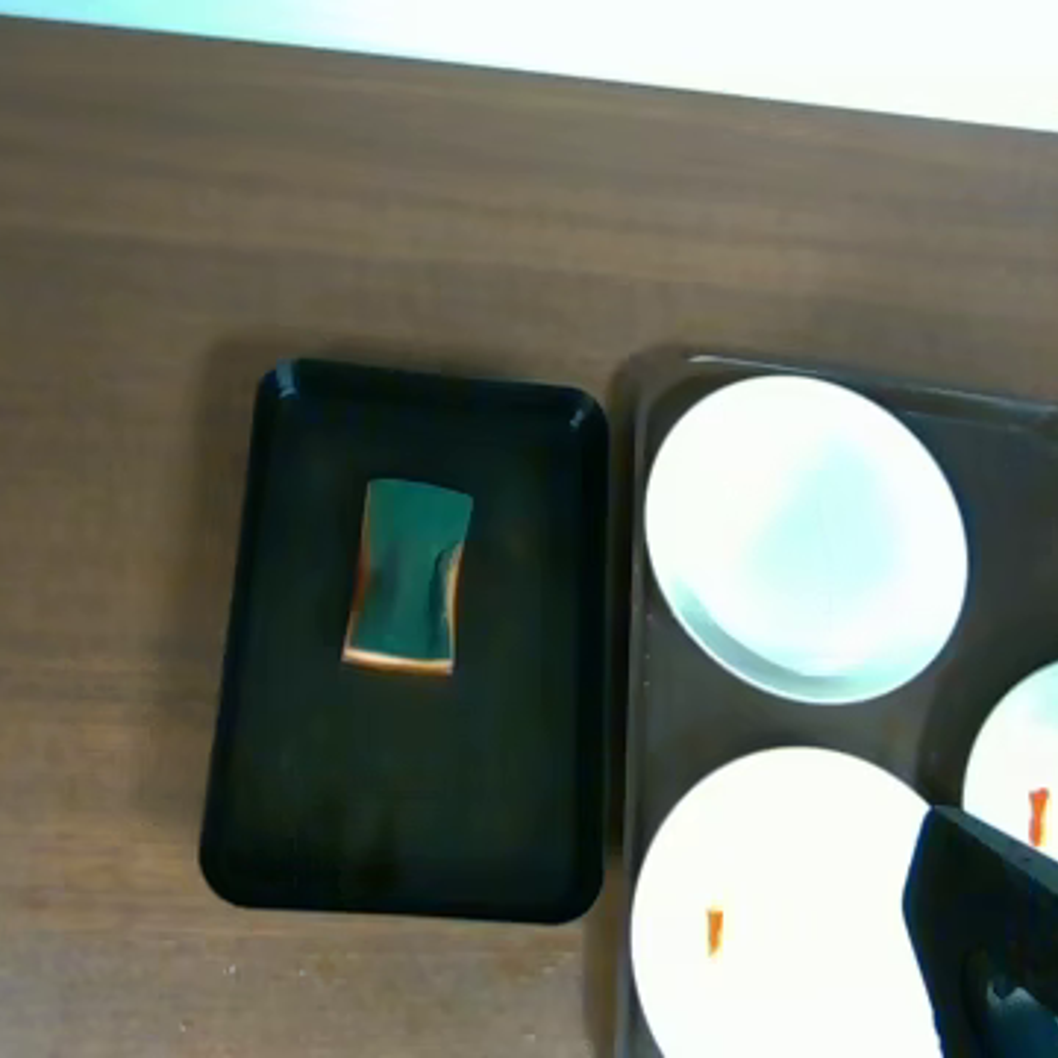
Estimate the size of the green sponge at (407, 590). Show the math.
Physical span ≈ 9.5 cm
Opposite edges: (396, 667), (422, 487)
Span in the image = √((422 - 396)² + (667 - 487)²) = 182 px
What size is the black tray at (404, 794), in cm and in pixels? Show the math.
Physical span ≈ 27.7 cm
Opposite edges: (398, 911), (427, 377)
Span in the image = √((427 - 398)² + (911 - 377)²) = 535 px
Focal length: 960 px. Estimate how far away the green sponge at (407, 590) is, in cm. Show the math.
Depth = focal length · physical span / span in the image = 960 · 9.5 / 182 = 50.1 cm
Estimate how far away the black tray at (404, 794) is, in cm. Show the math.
Depth = focal length · physical span / span in the image = 960 · 27.7 / 535 = 49.7 cm
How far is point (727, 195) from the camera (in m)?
0.619
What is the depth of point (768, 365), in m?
0.578
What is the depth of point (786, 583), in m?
0.543
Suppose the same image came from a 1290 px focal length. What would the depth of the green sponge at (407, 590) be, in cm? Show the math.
Depth = focal length · physical span / span in the image = 1290 · 9.5 / 182 = 67.3 cm
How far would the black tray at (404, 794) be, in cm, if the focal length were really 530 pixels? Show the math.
Depth = focal length · physical span / span in the image = 530 · 27.7 / 535 = 27.4 cm
